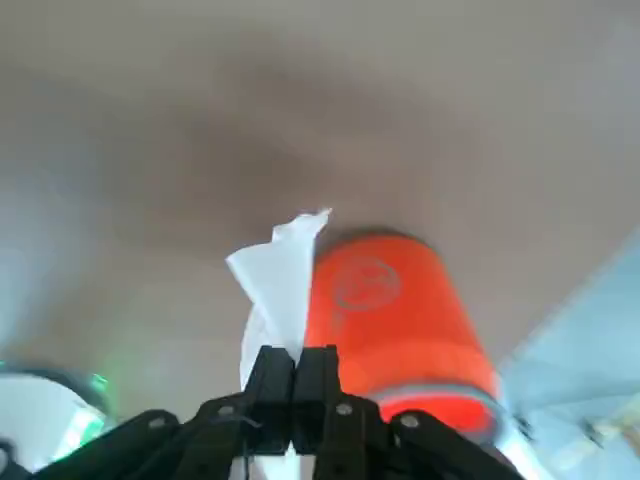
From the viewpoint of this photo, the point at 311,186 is 408 millimetres away.
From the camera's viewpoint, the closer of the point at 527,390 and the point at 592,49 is the point at 592,49.
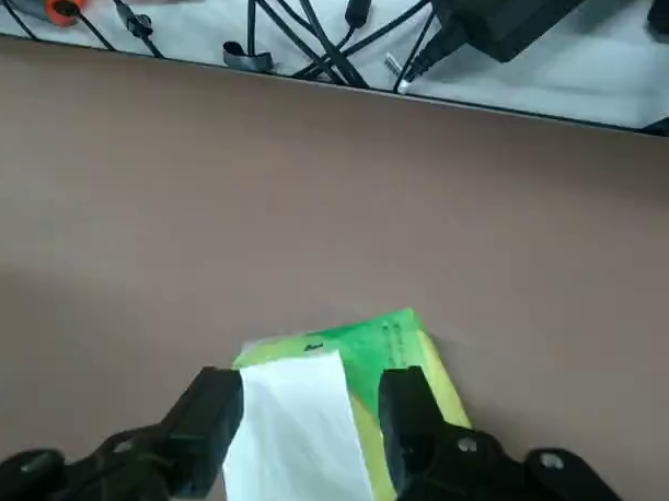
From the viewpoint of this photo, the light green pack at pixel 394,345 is 188 millimetres away.
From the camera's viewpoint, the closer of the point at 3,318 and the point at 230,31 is the point at 3,318.
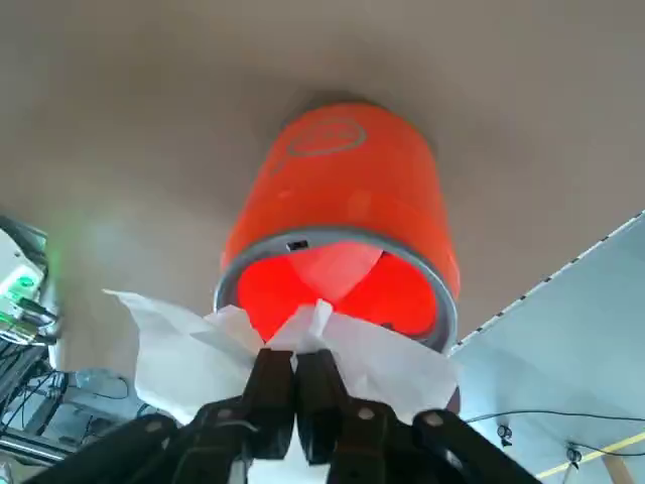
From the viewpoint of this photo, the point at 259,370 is 127 millimetres away.
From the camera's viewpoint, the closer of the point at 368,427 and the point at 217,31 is the point at 368,427.
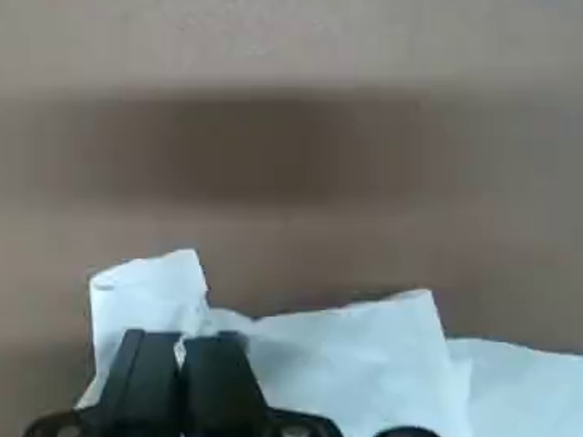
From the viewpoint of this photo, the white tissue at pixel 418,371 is 173 millimetres away.
